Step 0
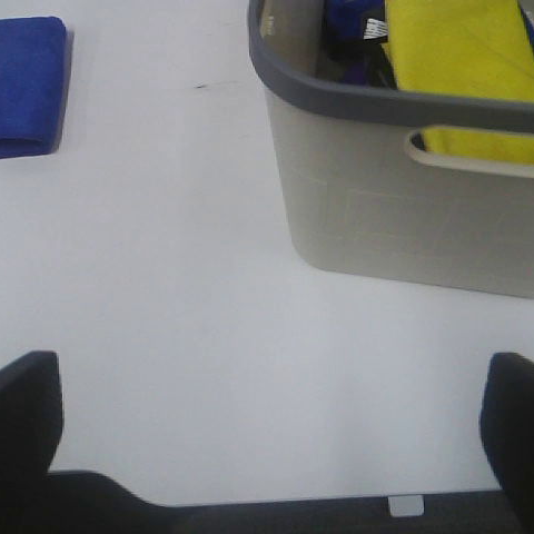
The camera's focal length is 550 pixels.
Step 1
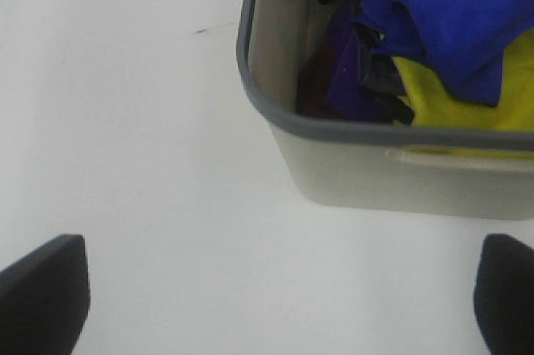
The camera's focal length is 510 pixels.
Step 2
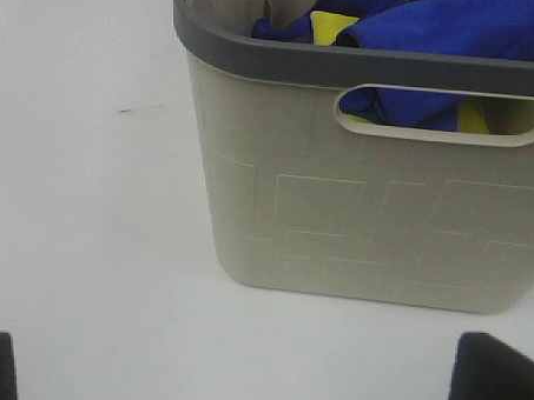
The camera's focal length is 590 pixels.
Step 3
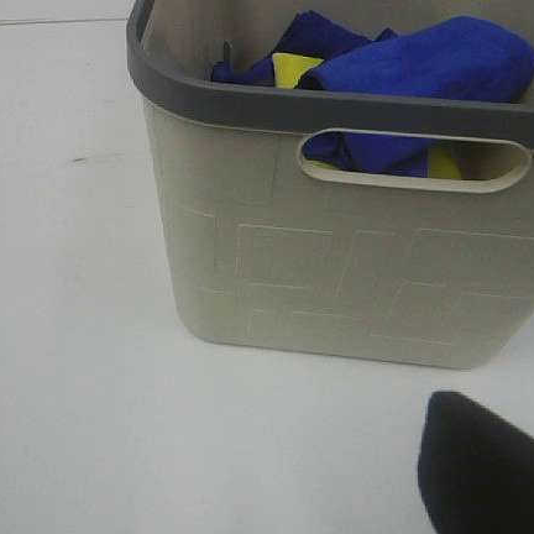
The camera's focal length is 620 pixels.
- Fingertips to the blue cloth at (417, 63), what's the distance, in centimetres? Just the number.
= 37
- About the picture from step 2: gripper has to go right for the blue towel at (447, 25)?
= Yes
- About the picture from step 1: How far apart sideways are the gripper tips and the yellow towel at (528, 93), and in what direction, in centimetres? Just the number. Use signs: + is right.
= 19
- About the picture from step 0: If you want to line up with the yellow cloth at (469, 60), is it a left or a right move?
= right
